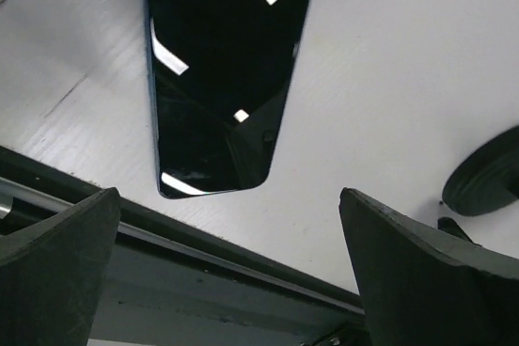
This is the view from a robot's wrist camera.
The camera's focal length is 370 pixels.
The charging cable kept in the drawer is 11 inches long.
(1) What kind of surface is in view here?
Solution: It is a pale, whitish tabletop or similar flat surface.
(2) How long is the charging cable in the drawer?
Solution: 11 inches
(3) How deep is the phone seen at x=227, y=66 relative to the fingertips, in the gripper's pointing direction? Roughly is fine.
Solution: Approx. 6cm.
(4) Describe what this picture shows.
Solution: A black phone with a glossy screen lies on a pale surface near its dark edge, with two dark gripper fingers reaching in from the bottom and a round black object at the right.
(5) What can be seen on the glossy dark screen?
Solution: Bright white reflections
